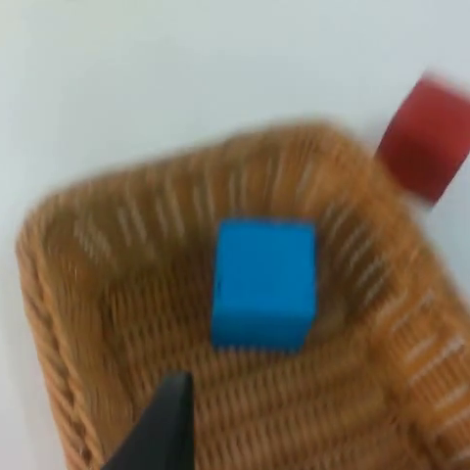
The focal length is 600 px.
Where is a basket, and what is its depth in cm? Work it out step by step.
Position in the image: (38, 257)
Edges: (23, 295), (459, 295)
Span in pixels = 459 - 23 = 436 px
True span ≈ 21.0 cm
Distance from the camera = focal length * true span / span in pixels = 600 * 21.0 / 436 = 28.9 cm
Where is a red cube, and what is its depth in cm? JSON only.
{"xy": [433, 136], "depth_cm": 35.5}
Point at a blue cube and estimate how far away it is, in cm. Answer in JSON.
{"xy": [264, 284], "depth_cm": 29.4}
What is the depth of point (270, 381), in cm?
32.5
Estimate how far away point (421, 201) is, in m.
0.393
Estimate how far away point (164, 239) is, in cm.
35.2
